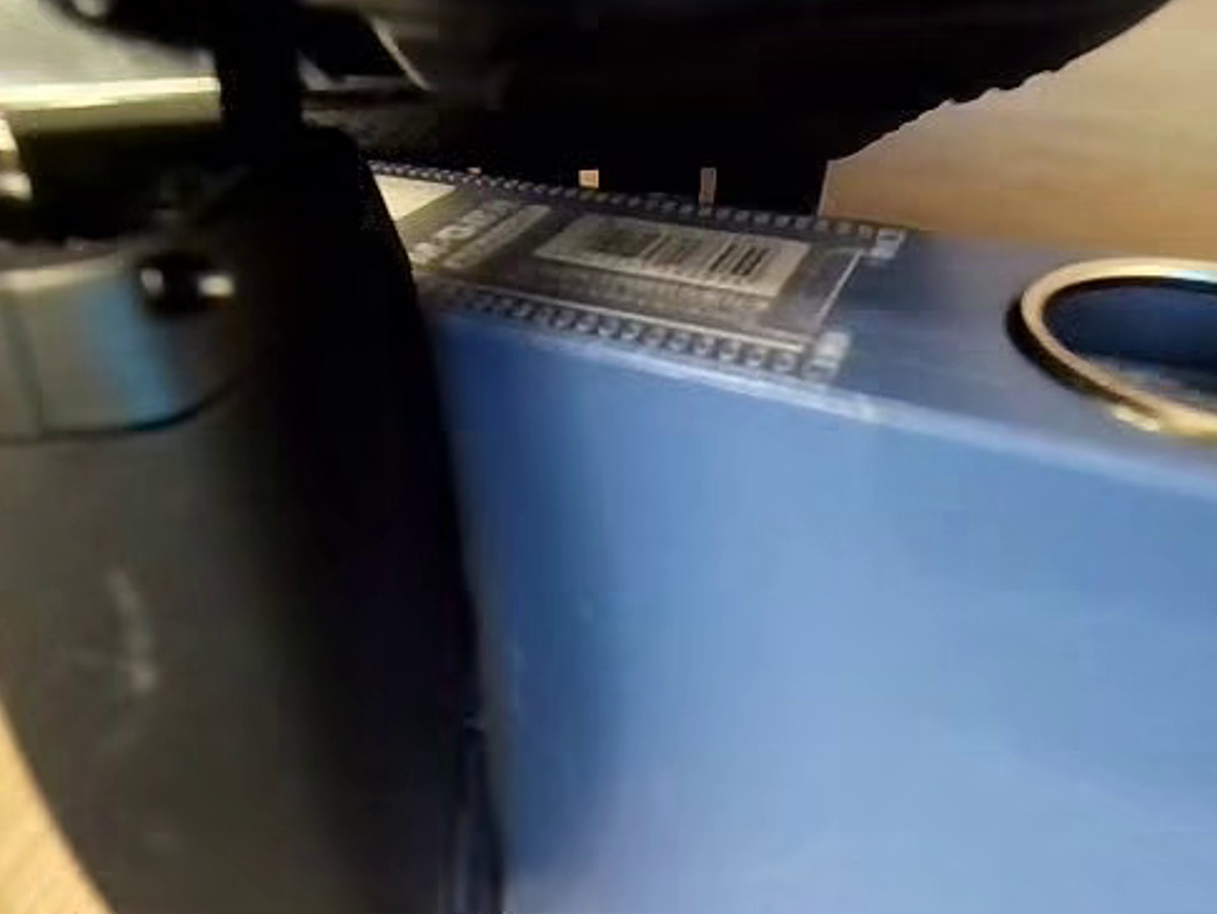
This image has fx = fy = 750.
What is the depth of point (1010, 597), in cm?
6.6
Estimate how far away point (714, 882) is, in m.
0.10
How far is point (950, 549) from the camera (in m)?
0.06
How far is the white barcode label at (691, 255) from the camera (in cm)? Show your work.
True size ≈ 2.4 cm
Endpoints: (554, 236), (792, 270)
Size in the image = √((792 − 554)² + (270 − 236)²) = 240 px
Distance from the camera = focal length × true size ÷ size in the image = 750 × 2.4 ÷ 240 = 7.5 cm
